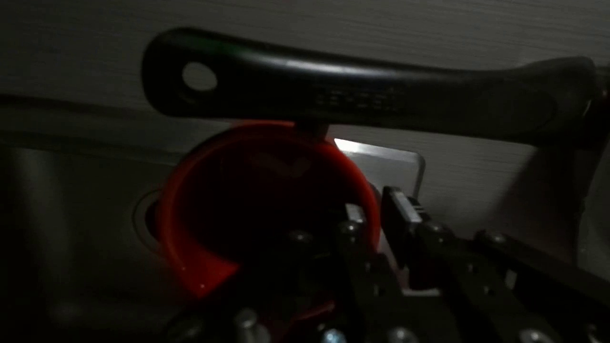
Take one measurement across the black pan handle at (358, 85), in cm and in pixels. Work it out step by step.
Physical span ≈ 18.0 cm
Edge pixels: (141, 70), (591, 103)
Span in pixels = √((591 - 141)² + (103 - 70)²) = 451 px
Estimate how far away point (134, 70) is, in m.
0.200
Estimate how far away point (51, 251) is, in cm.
43.5
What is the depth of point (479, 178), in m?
0.227
